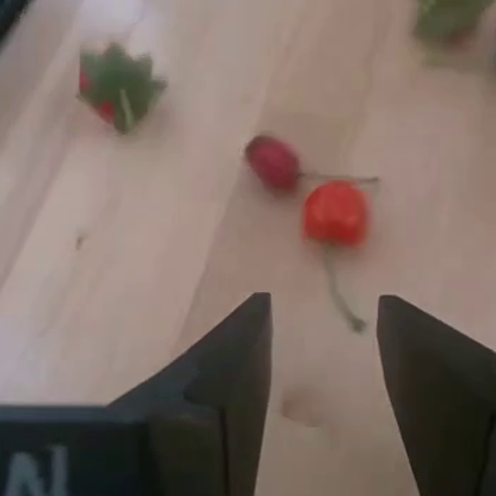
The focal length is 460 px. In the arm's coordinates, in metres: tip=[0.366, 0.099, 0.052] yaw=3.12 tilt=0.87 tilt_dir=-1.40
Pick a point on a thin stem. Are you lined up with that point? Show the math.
Thin stem: pixel (356, 322)
Spot straight below the gripper: (344, 380)
Offset right in the picture ≈ 0.006 m
Offset up in the picture ≈ 0.020 m
Picture right, in the arm's axes = (cos(yaw), sin(yaw)) = (cos(3.12), sin(3.12)) = (-1.000, 0.022)
Picture up, in the arm's axes = (-sin(yaw), cos(yaw)) = (-0.022, -1.000)
Move = offset right * picture right + offset up * picture up = 0.006 * (-1.000, 0.022) + 0.020 * (-0.022, -1.000) = (-0.006, -0.020) m
Goal = tip + move = (0.366, 0.099) + (-0.006, -0.020) = (0.360, 0.079) m
Distance to move = sqrt((-0.006)^2 + (-0.020)^2) = 0.021 m
Lined up (within 0.02 m)? 0.021 >= 0.02, so no
